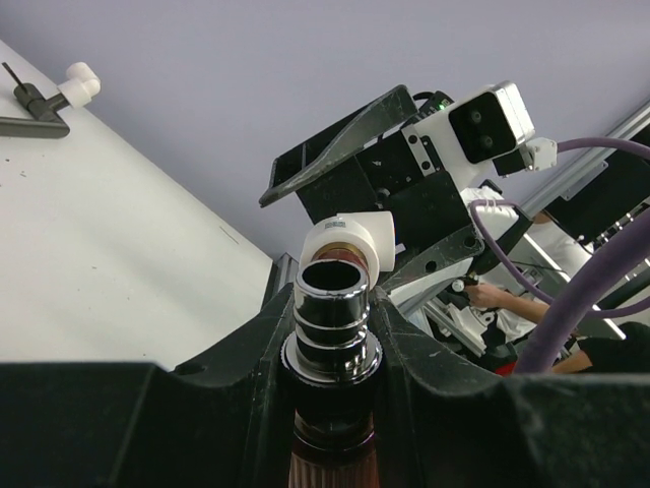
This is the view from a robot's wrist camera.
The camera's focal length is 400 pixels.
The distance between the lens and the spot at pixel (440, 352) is 3.4 in.
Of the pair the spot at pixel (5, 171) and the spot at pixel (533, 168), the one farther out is the spot at pixel (5, 171).
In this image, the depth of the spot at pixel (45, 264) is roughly 16.6 in.
